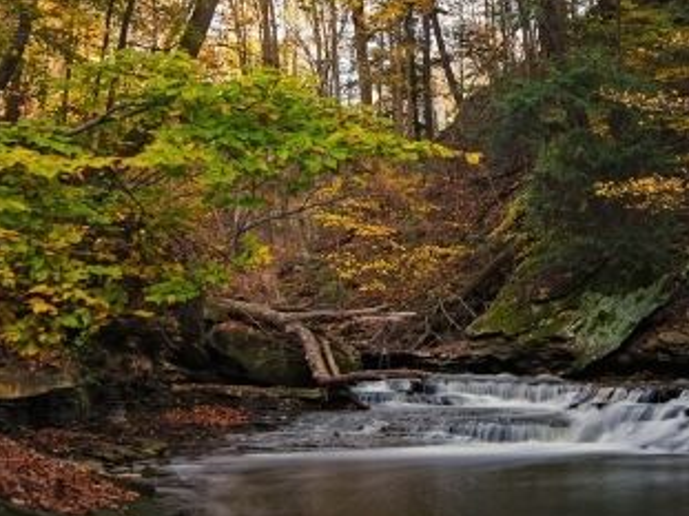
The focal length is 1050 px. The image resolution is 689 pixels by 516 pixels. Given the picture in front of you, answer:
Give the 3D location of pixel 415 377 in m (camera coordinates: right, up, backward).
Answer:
(1.29, -2.13, -18.77)

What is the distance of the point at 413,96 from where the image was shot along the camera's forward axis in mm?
29004

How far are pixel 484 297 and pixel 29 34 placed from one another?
12.1 metres

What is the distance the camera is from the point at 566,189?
17.5 metres

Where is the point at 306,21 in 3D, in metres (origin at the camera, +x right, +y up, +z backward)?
(-1.12, 7.28, -32.31)

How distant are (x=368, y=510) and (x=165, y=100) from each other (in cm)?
602

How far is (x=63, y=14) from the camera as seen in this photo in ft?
39.8

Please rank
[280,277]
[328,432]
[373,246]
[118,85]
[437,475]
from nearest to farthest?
[118,85] → [437,475] → [328,432] → [373,246] → [280,277]

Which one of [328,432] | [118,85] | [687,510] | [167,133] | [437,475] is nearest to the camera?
[167,133]

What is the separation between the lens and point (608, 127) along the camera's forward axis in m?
16.6

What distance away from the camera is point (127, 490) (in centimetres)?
890

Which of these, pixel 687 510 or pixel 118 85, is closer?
pixel 118 85

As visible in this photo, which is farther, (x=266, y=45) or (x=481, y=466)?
(x=266, y=45)

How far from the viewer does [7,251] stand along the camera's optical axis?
6156 mm

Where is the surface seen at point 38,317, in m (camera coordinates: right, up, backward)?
(-2.16, -0.42, -7.61)

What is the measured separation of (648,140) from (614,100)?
956 mm

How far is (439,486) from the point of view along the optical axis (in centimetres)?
1130

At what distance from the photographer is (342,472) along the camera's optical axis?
1211 centimetres

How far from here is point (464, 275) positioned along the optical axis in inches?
881

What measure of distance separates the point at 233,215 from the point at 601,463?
9328 millimetres

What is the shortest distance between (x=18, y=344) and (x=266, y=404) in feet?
32.6

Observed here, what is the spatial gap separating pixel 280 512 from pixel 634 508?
336cm

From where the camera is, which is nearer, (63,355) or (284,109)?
(284,109)
